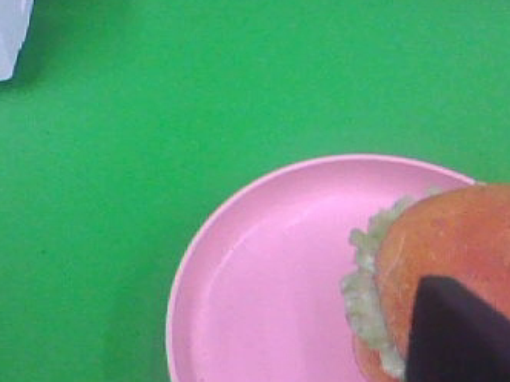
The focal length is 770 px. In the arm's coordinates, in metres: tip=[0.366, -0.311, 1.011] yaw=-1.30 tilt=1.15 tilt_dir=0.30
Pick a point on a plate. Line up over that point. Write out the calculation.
Plate: pixel (258, 321)
Spot straight below the gripper: below the image
Gap right in the image ≈ 0.025 m
Gap up in the image ≈ 0.142 m
Image right, in the arm's axes = (cos(yaw), sin(yaw)) = (cos(-1.30), sin(-1.30)) = (0.267, -0.964)
Image up, in the arm's axes = (-sin(yaw), cos(yaw)) = (0.964, 0.267)
Move = gap right × image right + gap up × image up = 0.025 × (0.267, -0.964) + 0.142 × (0.964, 0.267) = (0.144, 0.014) m
Goal = tip + move = (0.366, -0.311) + (0.144, 0.014) = (0.510, -0.297) m
Length of the move = √(0.144² + 0.014²) = 0.145 m
Lined up before moving (within 0.02 m)? 0.145 ≥ 0.02, so no
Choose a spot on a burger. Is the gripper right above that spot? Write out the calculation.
Burger: pixel (496, 281)
Spot straight below the gripper: below the image
Gap right in the image ≈ 0.110 m
Gap up in the image ≈ 0.099 m
Image right, in the arm's axes = (cos(yaw), sin(yaw)) = (cos(-1.30), sin(-1.30)) = (0.267, -0.964)
Image up, in the arm's axes = (-sin(yaw), cos(yaw)) = (0.964, 0.267)
Move = gap right × image right + gap up × image up = 0.110 × (0.267, -0.964) + 0.099 × (0.964, 0.267) = (0.125, -0.080) m
Goal = tip + move = (0.366, -0.311) + (0.125, -0.080) = (0.491, -0.391) m
Length of the move = √(0.125² + (-0.080)²) = 0.148 m
Lined up (within 0.02 m)? 0.148 ≥ 0.02, so no
